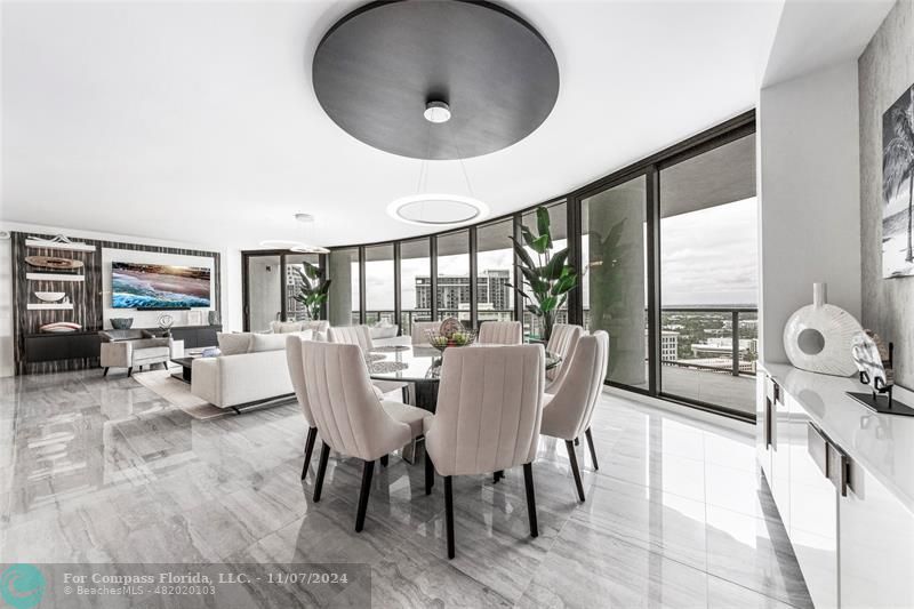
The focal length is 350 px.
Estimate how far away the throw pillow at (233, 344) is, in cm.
374.2
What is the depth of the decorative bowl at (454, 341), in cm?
253.1
